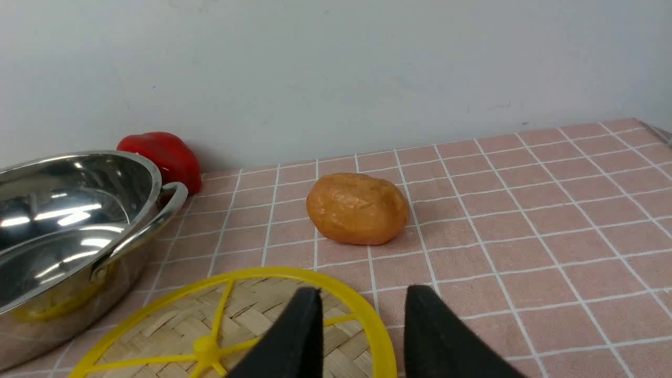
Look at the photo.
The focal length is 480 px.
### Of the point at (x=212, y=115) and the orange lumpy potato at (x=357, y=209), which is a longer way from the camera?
the point at (x=212, y=115)

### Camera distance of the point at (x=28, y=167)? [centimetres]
50.4 centimetres

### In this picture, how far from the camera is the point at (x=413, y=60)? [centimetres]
54.1 centimetres

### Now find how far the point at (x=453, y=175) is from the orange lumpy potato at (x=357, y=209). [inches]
6.5 inches

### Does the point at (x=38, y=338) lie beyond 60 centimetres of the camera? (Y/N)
N

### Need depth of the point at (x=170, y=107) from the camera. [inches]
22.5 inches

